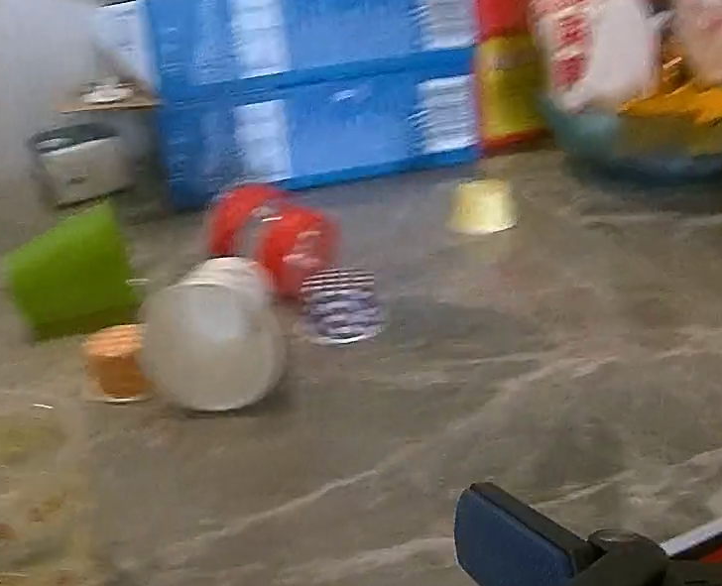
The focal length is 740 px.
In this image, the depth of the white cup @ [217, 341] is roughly 0.361 m.
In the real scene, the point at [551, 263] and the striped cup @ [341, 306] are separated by 0.165 m, point to point.
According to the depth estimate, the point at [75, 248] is 0.457 m from the camera.
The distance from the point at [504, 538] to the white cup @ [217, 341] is 0.264 m.
